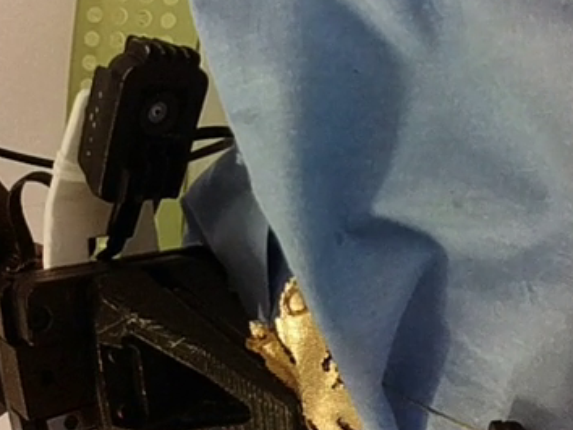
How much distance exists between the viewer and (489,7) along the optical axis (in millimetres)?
82

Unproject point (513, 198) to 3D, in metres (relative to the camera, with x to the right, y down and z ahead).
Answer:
(0.038, -0.003, 0.087)

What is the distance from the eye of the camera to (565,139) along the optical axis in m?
0.074

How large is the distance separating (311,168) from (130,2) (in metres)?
0.259

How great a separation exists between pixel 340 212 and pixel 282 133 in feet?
0.067

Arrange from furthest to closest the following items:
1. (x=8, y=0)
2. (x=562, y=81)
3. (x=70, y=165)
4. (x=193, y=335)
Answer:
(x=8, y=0)
(x=70, y=165)
(x=193, y=335)
(x=562, y=81)

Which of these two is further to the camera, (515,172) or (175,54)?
(175,54)

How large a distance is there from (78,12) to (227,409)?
0.831 ft

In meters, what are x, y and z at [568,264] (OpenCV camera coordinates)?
(0.044, 0.008, 0.079)

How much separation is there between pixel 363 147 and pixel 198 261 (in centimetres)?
10.9

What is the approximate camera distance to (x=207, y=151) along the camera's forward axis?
0.707ft

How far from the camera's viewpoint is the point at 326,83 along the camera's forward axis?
4.19 inches

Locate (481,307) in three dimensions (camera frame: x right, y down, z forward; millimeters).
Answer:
(36, 18, 98)

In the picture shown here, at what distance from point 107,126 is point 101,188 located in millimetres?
21

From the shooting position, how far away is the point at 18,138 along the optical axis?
1.729 feet

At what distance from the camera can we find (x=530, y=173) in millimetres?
83

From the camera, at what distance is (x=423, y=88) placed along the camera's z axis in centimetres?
10.0

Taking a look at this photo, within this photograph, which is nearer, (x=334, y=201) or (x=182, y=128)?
(x=334, y=201)

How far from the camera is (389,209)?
11.2 cm

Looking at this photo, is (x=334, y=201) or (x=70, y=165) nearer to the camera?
(x=334, y=201)

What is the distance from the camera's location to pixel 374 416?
110mm

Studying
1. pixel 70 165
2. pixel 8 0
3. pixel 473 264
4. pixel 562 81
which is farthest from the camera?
pixel 8 0
